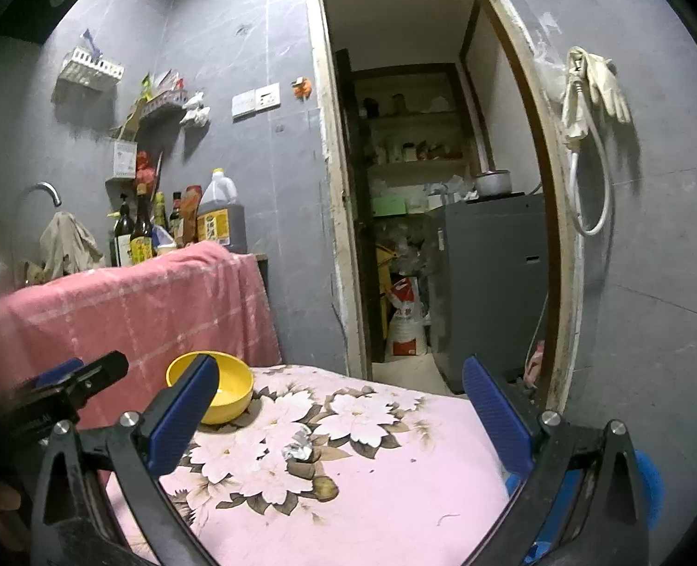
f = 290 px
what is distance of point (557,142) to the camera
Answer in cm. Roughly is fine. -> About 62 cm.
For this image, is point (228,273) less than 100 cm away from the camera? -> Yes.
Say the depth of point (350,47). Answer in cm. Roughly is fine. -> Somewhere near 147 cm.
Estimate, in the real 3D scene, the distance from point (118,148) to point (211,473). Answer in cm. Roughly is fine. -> Roughly 101 cm.
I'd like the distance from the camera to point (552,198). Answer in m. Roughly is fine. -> 0.72 m.
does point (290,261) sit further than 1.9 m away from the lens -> No.
